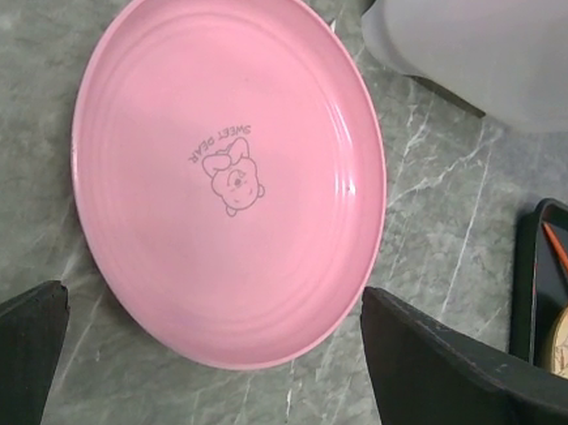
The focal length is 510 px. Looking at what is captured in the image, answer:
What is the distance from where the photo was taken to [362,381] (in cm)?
34.9

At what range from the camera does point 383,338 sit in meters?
0.128

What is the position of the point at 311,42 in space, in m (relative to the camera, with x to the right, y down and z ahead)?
(0.015, -0.099, 0.304)

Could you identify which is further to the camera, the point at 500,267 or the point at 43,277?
the point at 500,267

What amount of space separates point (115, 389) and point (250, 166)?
136 mm

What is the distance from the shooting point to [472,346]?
0.099 meters

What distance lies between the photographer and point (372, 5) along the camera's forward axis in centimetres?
36.1

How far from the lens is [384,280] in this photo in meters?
0.370

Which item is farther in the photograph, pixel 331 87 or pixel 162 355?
pixel 331 87

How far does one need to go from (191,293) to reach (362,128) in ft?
0.492

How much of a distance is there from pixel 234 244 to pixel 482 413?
207mm

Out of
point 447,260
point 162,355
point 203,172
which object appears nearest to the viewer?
point 162,355

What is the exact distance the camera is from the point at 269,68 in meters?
0.289

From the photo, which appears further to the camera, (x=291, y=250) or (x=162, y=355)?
(x=291, y=250)

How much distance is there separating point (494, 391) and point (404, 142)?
33.3 cm

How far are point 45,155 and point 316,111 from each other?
0.162m

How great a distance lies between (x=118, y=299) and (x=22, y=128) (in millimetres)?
83

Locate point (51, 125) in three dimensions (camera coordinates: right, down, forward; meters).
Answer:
(-0.102, -0.038, 0.216)

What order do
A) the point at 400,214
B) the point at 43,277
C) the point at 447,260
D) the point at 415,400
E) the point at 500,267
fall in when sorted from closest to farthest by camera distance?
the point at 415,400, the point at 43,277, the point at 400,214, the point at 447,260, the point at 500,267

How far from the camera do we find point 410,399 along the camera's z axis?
0.356ft

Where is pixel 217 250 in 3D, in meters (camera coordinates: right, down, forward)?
(-0.036, 0.021, 0.271)

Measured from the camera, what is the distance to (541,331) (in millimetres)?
525

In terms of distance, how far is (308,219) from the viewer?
12.16 inches
